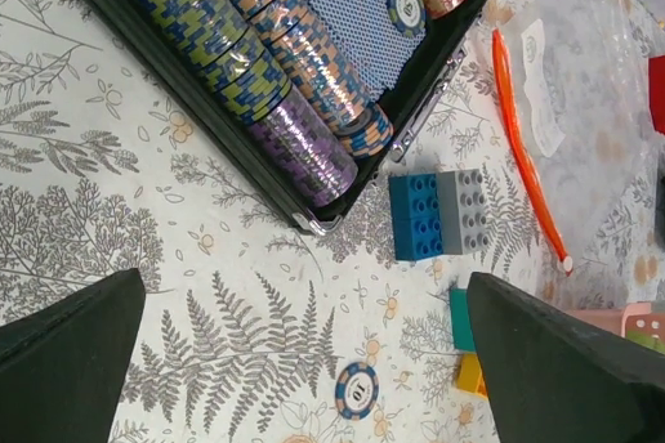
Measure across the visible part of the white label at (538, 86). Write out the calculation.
Real size: about 13.1 cm
Opposite edges: (528, 28), (551, 153)
Size in pixels = sqrt((551 - 528)^2 + (153 - 28)^2) = 127 px
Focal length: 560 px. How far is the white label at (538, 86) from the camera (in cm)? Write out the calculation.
Distance = focal length * real size / size in pixels = 560 * 13.1 / 127 = 57.8 cm
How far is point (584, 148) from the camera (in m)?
0.627
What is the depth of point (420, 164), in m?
0.446
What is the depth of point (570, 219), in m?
0.598
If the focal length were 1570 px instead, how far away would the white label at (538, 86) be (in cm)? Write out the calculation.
Distance = focal length * real size / size in pixels = 1570 * 13.1 / 127 = 161.9 cm
